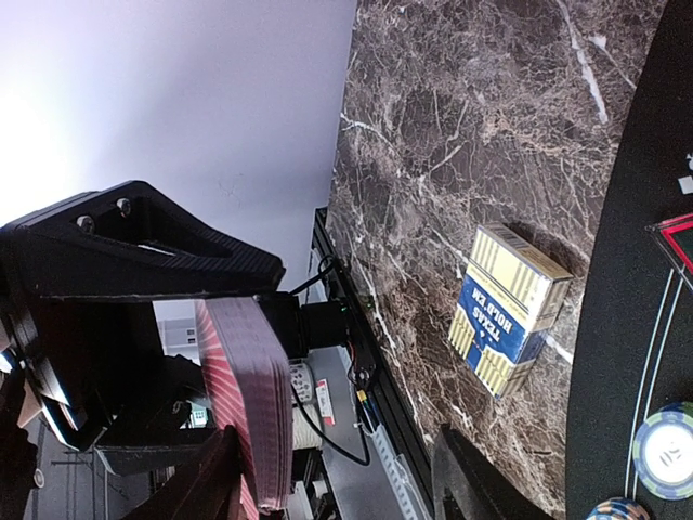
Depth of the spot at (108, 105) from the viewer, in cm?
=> 42.0 centimeters
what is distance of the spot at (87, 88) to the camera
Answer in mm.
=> 392 millimeters
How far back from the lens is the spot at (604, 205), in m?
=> 0.143 meters
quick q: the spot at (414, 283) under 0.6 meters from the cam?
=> Yes
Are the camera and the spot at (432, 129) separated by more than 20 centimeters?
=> Yes
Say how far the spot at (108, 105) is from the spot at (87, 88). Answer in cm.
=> 4.2 centimeters
